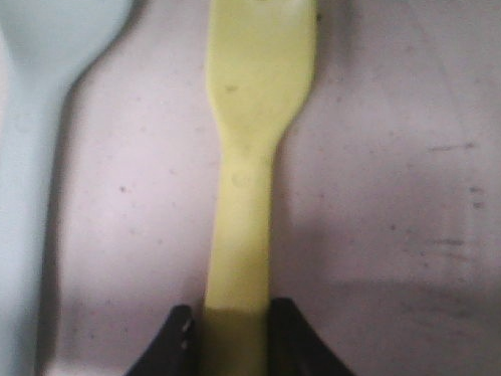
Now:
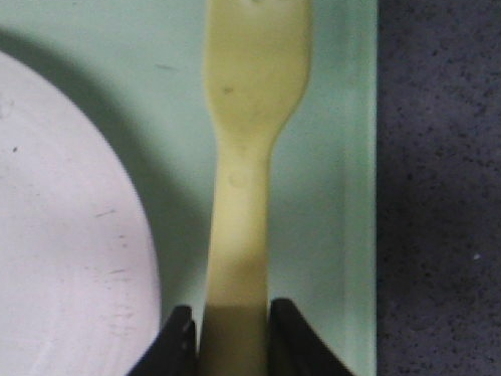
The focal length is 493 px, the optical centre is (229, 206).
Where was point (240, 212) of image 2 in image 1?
moved
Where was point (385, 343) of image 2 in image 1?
out of view
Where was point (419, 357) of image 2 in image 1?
out of view
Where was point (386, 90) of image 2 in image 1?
out of view
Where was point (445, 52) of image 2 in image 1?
out of view
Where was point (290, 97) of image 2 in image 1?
moved
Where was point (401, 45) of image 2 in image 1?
out of view
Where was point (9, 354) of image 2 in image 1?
hidden
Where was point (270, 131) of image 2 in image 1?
moved
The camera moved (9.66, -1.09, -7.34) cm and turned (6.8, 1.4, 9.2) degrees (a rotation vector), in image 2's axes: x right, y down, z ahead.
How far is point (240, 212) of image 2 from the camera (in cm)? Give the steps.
In image 1: it moved, so can't triangulate
Depth by eye ≈ 11.4 cm
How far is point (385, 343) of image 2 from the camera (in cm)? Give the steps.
In image 1: out of view, so can't triangulate
Depth by eye ≈ 20.6 cm
